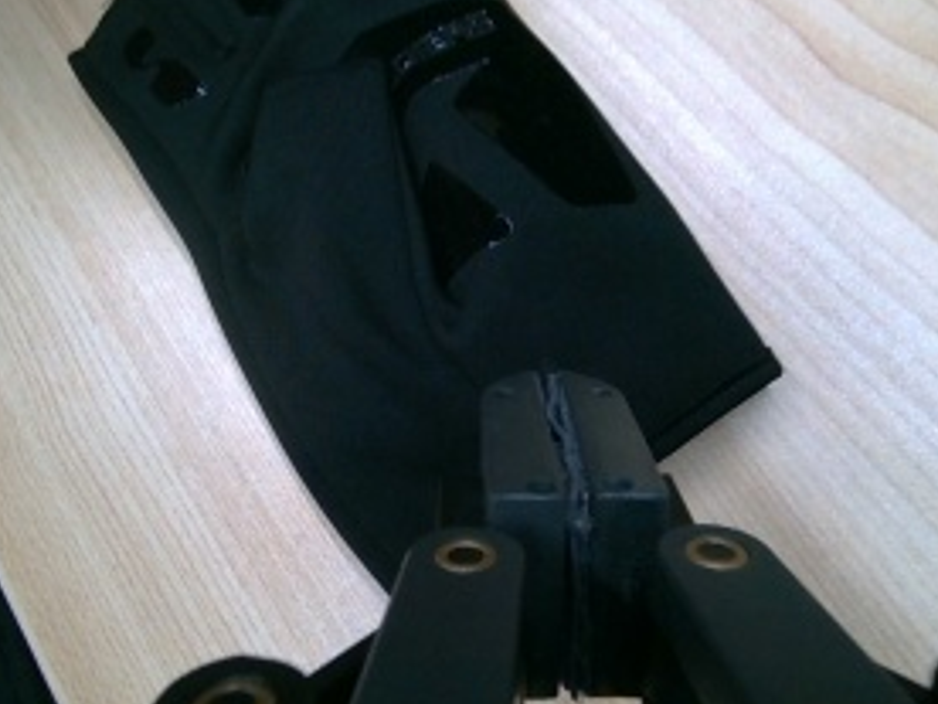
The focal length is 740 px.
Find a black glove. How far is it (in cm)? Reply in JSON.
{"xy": [440, 236], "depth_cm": 15.9}
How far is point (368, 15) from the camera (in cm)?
17.7
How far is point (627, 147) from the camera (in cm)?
16.4
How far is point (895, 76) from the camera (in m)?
0.166
